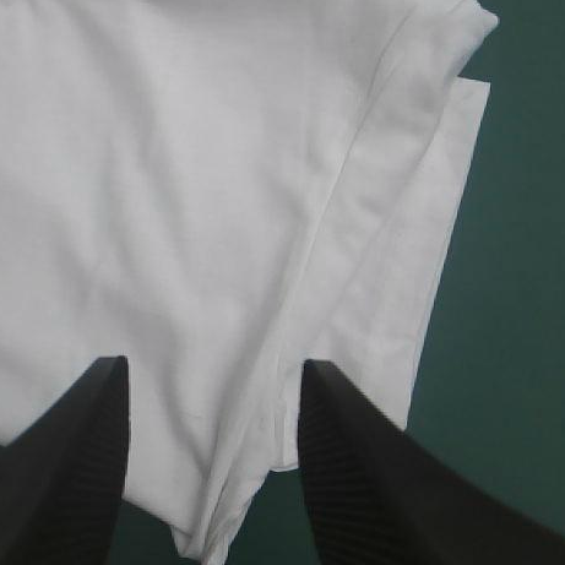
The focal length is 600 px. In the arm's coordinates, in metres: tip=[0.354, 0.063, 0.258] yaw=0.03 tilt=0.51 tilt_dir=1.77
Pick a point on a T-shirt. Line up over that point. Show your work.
T-shirt: at (196, 178)
Going straight down, the gripper lands at: (241, 360)
Error right in the picture ≈ -0.024 m
Error up in the picture ≈ 0.092 m
Picture right, in the arm's axes = (cos(yaw), sin(yaw)) = (cos(0.03), sin(0.03)) = (1.000, 0.030)
Picture up, in the arm's axes = (-sin(yaw), cos(yaw)) = (-0.030, 1.000)
Move = error right × picture right + error up × picture up = -0.024 × (1.000, 0.030) + 0.092 × (-0.030, 1.000) = (-0.027, 0.091) m
Target = tip + move = (0.354, 0.063) + (-0.027, 0.091) = (0.327, 0.154) m
Distance to move = √((-0.027)² + 0.091²) = 0.095 m
Lined up before the move (within 0.02 m)? 0.095 ≥ 0.02, so no
